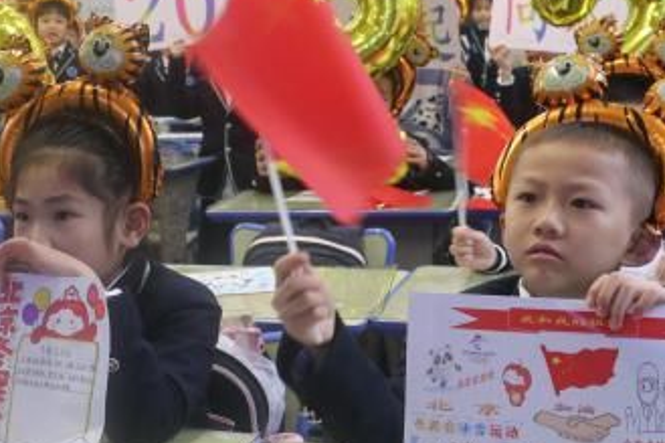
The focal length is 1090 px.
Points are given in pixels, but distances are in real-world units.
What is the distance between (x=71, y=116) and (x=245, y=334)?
475 mm

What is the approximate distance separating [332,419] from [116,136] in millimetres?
515

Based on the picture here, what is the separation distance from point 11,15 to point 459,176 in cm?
139

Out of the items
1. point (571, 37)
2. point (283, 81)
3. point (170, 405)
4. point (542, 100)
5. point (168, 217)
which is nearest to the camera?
point (283, 81)

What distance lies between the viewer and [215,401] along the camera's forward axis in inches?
62.1

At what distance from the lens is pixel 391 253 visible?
2.79 meters

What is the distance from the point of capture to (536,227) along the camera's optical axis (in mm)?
1231

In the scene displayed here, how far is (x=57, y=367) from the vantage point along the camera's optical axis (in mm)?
1188

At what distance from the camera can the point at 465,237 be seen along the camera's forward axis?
1.75 meters

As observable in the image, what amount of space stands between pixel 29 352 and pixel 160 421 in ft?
0.55

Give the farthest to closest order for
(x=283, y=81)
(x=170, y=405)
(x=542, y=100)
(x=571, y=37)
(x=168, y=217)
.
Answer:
(x=168, y=217) > (x=571, y=37) > (x=542, y=100) > (x=170, y=405) > (x=283, y=81)

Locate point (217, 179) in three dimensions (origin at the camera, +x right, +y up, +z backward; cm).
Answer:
(-47, 17, -441)

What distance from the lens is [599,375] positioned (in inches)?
39.5

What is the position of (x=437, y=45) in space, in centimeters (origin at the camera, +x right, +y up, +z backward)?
(37, 62, -383)

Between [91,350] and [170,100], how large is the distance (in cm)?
324

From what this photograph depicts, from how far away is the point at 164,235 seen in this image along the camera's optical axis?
499 cm

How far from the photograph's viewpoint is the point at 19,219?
1.40 meters

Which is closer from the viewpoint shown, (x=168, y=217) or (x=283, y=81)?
(x=283, y=81)

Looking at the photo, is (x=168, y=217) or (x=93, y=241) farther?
(x=168, y=217)

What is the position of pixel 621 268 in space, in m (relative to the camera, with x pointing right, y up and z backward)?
(0.35, -0.05, -1.31)

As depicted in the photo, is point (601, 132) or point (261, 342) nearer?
point (601, 132)

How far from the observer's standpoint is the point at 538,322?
3.34ft

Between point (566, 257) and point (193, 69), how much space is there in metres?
3.12
